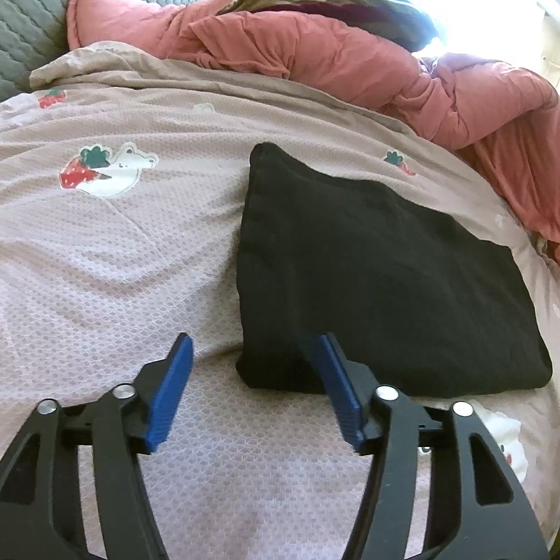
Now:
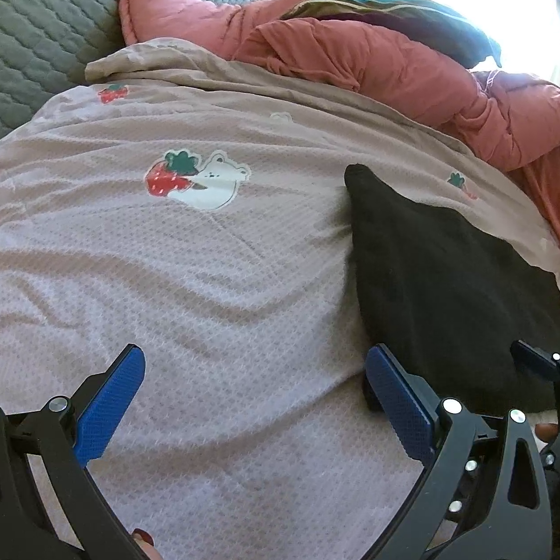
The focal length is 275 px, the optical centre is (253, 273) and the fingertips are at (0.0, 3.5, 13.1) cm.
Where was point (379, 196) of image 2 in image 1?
[279, 170]
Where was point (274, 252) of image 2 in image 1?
[161, 229]
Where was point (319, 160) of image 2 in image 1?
[229, 143]
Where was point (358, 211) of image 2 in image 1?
[252, 186]
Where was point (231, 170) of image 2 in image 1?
[140, 160]
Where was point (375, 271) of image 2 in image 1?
[255, 239]
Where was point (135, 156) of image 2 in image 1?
[55, 154]
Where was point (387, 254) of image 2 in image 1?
[271, 222]
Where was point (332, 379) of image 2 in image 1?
[199, 350]
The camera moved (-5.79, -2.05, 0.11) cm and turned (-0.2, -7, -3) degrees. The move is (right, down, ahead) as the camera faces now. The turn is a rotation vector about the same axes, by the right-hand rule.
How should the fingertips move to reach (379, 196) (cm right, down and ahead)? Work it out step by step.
Same point in image 1: (279, 170)
Lens distortion: too large to triangulate
Depth ≈ 23.0 cm
Right of the camera ≈ 11.8 cm
Down from the camera ≈ -7.2 cm
From the fingertips = (right, down, depth) − fingertips = (11.8, -7.2, 23.0) − (0.0, 3.5, 13.1) = (11.8, -10.7, 9.9) cm
Would closing now pinch that exact spot? no
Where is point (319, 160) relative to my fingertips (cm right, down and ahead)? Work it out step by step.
Same point in image 1: (229, 143)
Lens distortion: too large to triangulate
Depth ≈ 27.9 cm
Right of the camera ≈ 7.2 cm
Down from the camera ≈ -12.5 cm
From the fingertips = (right, down, depth) − fingertips = (7.2, -12.5, 27.9) − (0.0, 3.5, 13.1) = (7.2, -16.0, 14.8) cm
Would closing now pinch that exact spot? no
